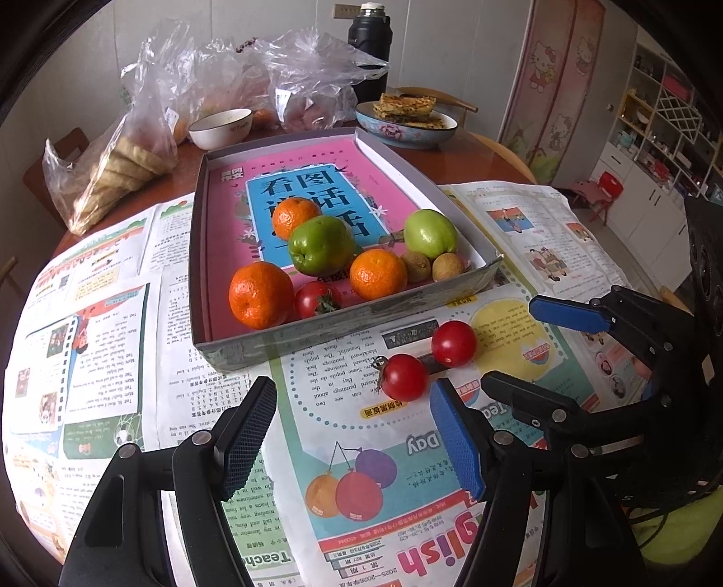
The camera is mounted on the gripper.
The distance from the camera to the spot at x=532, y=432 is 15.3 cm.
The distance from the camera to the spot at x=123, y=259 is 22.8 cm.
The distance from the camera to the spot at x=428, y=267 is 19.8 cm.
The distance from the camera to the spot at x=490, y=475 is 6.2 cm.
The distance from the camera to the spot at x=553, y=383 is 17.6 cm.
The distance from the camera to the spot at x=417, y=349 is 19.1 cm.
